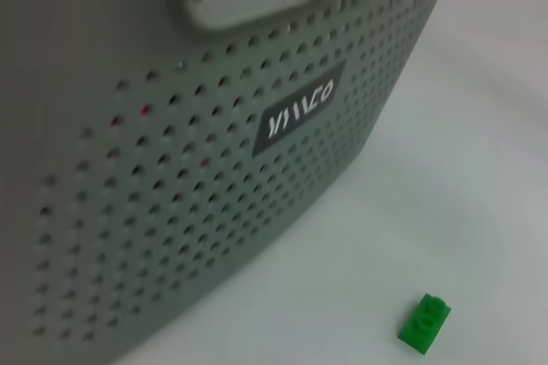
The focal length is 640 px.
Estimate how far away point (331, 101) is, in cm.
27.0
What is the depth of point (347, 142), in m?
0.34
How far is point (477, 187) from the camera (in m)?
0.43
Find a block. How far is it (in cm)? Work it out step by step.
Position in the image: (425, 322)
Edge pixels: (410, 313), (439, 331)
Apparent size = √((439 - 410)² + (331 - 313)²) = 34 px
Physical size ≈ 1.6 cm
Distance = focal length × physical size / apparent size = 640 × 1.6 / 34 = 30.1 cm
